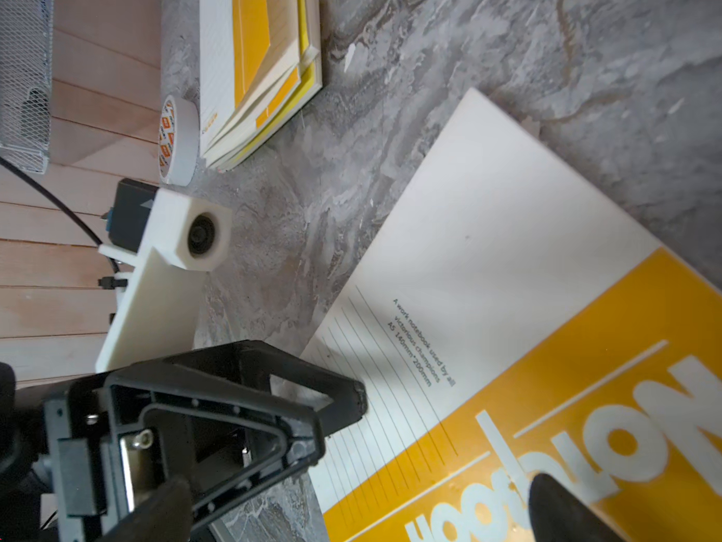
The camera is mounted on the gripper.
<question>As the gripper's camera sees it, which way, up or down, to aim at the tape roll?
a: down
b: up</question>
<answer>b: up</answer>
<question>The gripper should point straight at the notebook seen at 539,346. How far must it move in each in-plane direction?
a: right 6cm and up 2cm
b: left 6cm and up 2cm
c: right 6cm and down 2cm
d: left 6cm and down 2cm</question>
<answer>a: right 6cm and up 2cm</answer>
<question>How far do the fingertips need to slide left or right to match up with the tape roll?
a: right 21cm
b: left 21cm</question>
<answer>b: left 21cm</answer>
